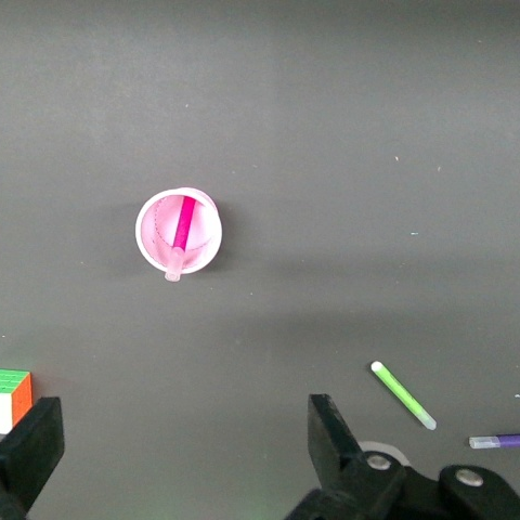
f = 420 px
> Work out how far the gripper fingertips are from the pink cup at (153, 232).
35.9cm in a straight line.
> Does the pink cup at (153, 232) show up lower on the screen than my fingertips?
No.
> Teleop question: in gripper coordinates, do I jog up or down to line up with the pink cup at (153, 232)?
Move the gripper up.
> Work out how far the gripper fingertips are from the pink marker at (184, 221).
34.7cm in a straight line.
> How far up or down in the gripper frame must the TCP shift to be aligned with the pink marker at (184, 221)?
Go 8.4cm up.
